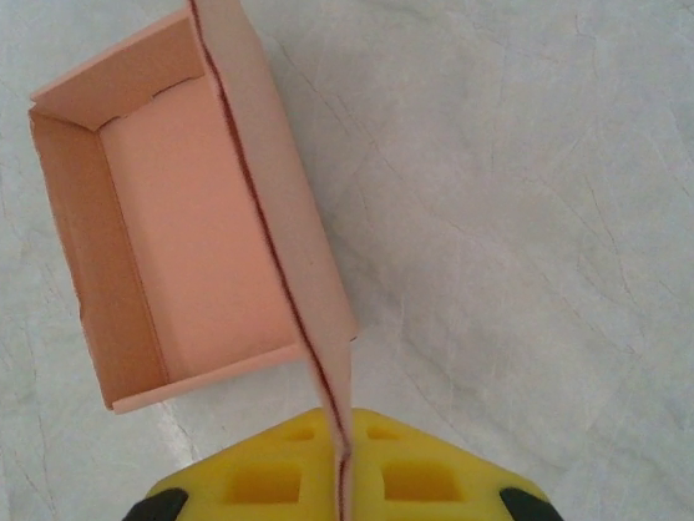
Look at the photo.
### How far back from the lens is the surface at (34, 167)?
25.9 centimeters

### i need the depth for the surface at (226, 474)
6.9 centimeters

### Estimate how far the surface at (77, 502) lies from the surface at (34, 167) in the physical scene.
17.8 centimeters

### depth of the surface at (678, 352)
21.2 centimeters

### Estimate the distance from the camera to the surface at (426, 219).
23.0 centimeters

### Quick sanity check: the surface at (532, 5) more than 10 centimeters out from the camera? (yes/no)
yes

